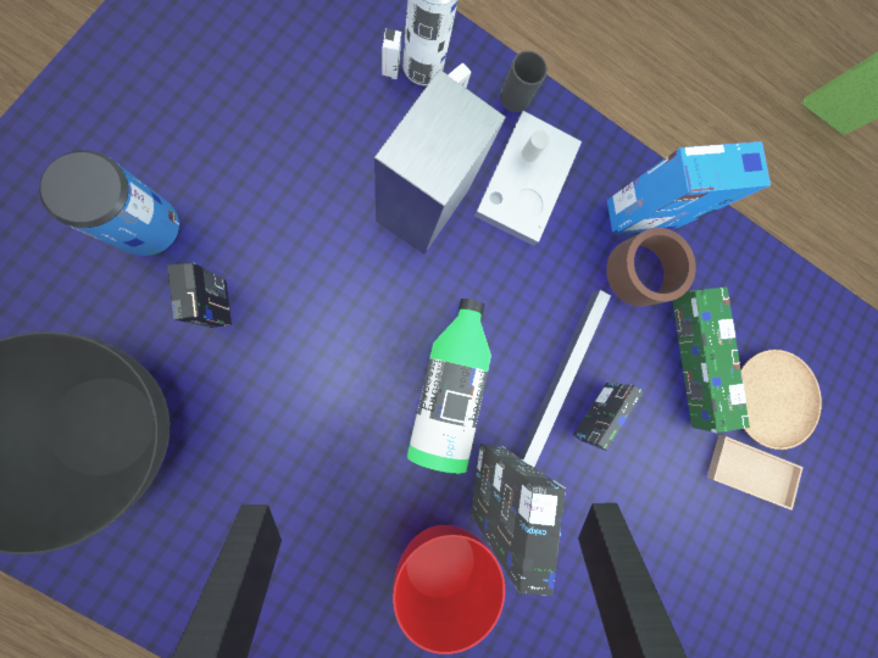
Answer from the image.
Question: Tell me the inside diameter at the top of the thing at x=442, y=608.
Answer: around 4 inches

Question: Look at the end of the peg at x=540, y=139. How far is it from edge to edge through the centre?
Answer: around 1 inch

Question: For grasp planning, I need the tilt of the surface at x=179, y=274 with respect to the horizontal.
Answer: around 0 degrees

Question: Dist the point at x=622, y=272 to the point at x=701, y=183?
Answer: around 5 inches

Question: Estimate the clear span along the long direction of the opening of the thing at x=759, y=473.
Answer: around 5 inches

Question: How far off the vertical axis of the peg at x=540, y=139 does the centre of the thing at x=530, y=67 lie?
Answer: around 3 inches

